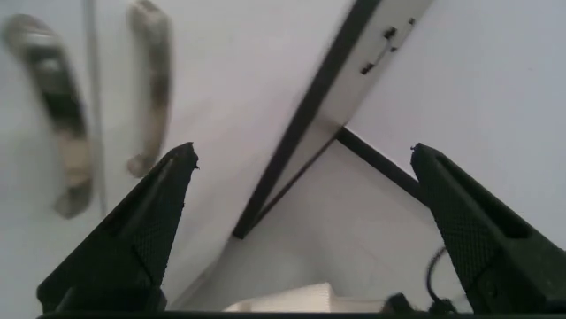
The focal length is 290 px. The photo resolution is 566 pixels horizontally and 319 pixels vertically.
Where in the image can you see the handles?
(151, 80)

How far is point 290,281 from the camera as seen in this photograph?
77.1 cm
